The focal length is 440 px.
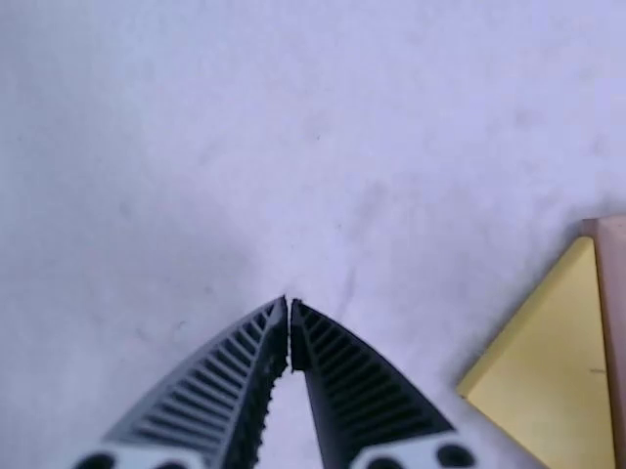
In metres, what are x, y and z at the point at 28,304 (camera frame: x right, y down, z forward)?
(-0.100, 0.024, 0.156)

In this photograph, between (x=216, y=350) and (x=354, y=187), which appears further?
(x=354, y=187)

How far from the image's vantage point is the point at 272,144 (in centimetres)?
15.8

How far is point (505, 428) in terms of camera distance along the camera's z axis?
15.0 cm

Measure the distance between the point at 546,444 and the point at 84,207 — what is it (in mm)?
180

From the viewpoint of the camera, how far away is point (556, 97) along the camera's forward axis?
0.159m

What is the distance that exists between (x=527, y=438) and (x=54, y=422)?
16.4 centimetres

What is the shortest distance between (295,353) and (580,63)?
5.63 inches

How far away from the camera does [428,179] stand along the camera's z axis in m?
0.158

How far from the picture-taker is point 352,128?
15.8 cm

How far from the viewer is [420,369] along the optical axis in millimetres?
156

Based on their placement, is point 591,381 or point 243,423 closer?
point 243,423

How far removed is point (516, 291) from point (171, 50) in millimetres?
150

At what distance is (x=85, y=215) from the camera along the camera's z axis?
0.514 feet

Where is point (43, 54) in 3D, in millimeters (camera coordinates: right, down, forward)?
(-96, -65, 158)

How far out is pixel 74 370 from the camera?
15.5cm

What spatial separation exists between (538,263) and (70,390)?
0.560 ft

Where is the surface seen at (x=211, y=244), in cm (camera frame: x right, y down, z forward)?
(-3.6, 0.3, 15.7)

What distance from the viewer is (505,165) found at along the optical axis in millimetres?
158

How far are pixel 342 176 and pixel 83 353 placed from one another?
110mm

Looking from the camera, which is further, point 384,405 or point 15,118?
point 15,118
